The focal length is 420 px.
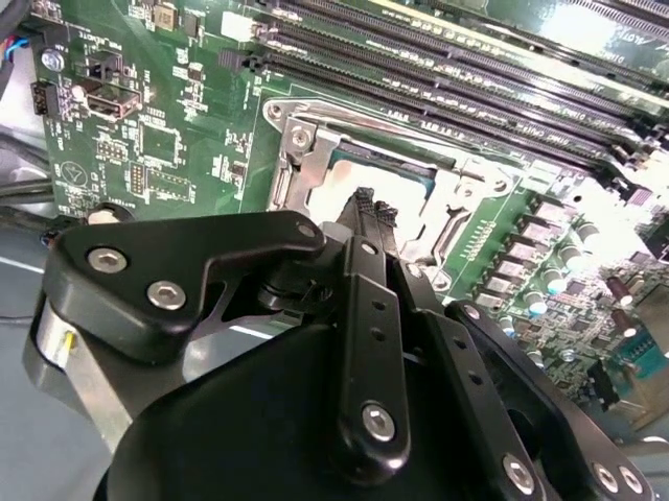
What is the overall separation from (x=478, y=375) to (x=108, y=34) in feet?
0.549

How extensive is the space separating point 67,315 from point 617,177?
17.0 cm

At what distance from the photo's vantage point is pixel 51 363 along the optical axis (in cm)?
7.8

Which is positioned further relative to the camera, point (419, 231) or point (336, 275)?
point (419, 231)

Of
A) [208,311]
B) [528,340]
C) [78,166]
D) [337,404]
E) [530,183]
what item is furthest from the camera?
[528,340]

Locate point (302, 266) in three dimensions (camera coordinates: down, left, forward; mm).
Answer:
(5, 8, 107)

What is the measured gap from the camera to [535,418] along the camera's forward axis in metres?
0.093

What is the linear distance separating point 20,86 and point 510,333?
25.5 cm

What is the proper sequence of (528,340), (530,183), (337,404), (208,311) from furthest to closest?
1. (528,340)
2. (530,183)
3. (208,311)
4. (337,404)

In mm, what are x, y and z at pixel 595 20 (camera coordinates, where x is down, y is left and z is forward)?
(-72, -82, 129)

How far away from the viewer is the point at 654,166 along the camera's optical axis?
0.139 metres

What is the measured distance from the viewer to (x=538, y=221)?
0.169 metres

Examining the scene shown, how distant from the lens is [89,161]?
0.604ft

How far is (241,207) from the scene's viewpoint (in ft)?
0.619

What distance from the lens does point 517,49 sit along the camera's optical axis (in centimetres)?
13.6

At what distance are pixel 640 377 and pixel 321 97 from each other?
20.8cm

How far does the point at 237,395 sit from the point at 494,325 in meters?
0.081

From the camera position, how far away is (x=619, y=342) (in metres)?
0.209

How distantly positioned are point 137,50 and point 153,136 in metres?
0.033

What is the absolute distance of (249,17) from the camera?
13.0 cm

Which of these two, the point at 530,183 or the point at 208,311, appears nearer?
the point at 208,311

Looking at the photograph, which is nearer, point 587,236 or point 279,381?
point 279,381

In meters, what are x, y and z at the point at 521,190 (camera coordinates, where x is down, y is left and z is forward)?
(-0.024, -0.076, 0.167)
